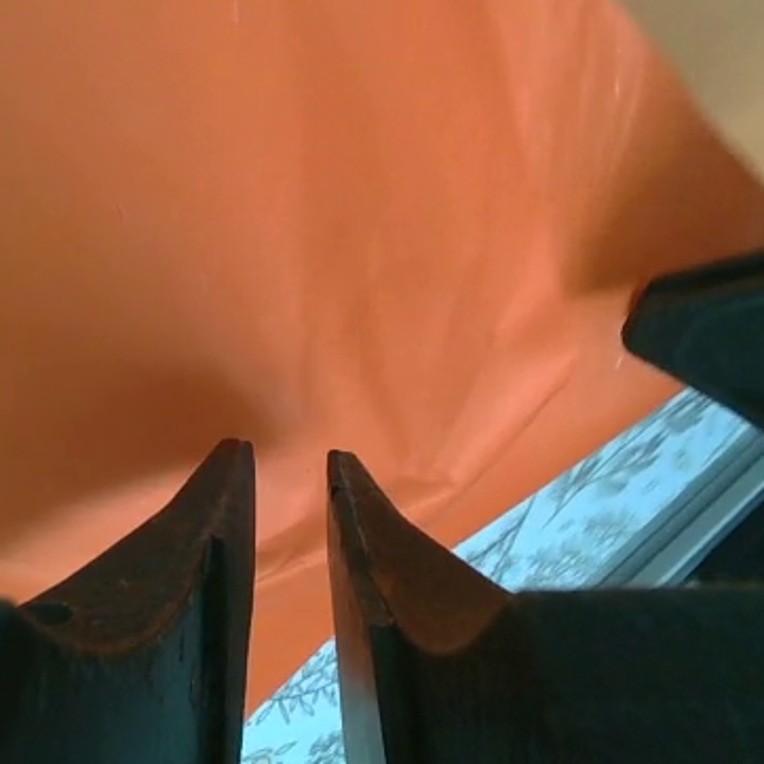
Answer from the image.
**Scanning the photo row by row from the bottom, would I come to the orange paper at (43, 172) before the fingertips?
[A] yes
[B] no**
[B] no

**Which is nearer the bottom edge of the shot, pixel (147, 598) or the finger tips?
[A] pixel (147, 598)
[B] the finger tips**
[A] pixel (147, 598)

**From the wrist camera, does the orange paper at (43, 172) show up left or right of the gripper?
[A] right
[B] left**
[B] left

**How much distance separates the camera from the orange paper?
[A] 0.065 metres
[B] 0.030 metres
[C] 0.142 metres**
[C] 0.142 metres

